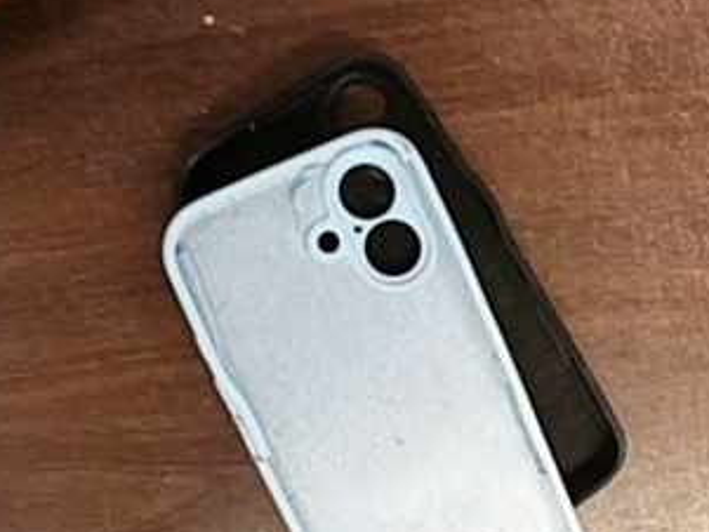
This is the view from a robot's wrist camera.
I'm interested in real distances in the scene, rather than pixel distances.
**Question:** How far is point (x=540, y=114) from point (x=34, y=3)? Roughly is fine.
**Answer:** 0.16 m

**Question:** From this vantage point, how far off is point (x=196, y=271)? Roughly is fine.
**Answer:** 0.21 m

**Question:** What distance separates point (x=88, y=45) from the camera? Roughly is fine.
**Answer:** 0.22 m

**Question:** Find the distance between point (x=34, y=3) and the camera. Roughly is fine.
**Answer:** 0.22 m

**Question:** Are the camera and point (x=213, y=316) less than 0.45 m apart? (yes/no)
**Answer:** Yes

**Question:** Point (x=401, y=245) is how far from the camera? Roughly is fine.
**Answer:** 0.22 m

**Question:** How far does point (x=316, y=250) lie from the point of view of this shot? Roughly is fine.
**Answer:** 0.22 m

